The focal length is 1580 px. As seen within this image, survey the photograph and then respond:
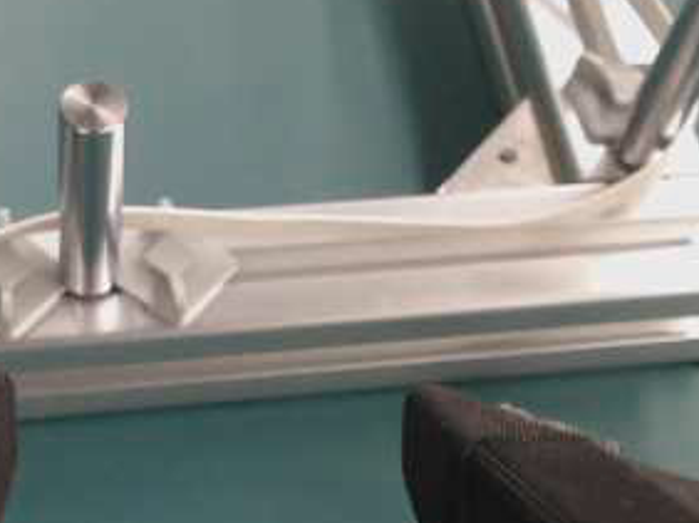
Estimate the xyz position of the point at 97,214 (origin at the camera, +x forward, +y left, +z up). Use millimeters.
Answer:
(294, 47, 9)

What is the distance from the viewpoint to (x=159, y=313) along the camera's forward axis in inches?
12.34

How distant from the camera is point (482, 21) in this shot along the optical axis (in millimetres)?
405

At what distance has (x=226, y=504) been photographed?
32.4 centimetres

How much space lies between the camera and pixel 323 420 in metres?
0.340

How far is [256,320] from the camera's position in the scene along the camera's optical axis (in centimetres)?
31.8

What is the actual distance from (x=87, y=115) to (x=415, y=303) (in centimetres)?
8.7

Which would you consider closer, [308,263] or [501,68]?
[308,263]

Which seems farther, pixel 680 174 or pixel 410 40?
pixel 410 40

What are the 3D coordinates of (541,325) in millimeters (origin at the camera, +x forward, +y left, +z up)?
(344, -41, -14)

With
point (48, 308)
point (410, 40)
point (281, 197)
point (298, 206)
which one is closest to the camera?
point (48, 308)

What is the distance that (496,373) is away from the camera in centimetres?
35.2

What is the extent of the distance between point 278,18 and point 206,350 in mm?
118

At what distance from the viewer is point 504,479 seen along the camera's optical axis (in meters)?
0.127

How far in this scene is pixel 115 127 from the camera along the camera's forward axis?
10.76 inches

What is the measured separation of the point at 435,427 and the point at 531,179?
215 mm

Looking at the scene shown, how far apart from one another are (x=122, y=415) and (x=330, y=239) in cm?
5.8
